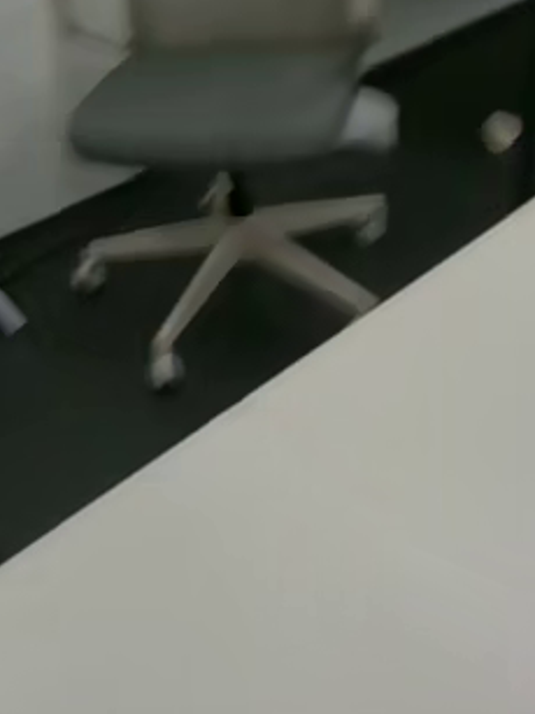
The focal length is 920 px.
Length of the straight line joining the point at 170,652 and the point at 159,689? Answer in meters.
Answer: 0.019 meters
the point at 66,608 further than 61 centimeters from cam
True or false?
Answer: false
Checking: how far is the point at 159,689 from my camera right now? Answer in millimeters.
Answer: 416 millimeters
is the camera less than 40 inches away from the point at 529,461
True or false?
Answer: true
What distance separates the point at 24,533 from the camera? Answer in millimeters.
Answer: 1437 millimeters
